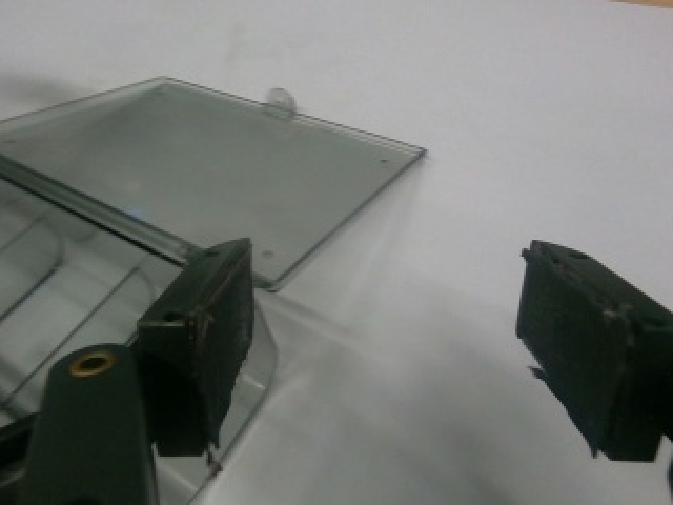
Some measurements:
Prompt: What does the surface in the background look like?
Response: The surface is plain and whitish, with soft shadows on it.

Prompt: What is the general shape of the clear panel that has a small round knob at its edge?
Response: The clear panel is flat and four-sided with straight edges.

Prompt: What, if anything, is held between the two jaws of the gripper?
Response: Nothing is held between the jaws of the gripper.

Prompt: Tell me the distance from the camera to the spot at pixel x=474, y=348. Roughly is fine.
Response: 0.16 m

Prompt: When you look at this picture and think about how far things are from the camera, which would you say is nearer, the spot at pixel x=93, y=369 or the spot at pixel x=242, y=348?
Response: the spot at pixel x=93, y=369

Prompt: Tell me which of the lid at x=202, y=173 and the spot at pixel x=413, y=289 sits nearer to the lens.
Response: the spot at pixel x=413, y=289

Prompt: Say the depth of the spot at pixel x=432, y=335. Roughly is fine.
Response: 0.17 m

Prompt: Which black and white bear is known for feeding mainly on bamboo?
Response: The giant panda

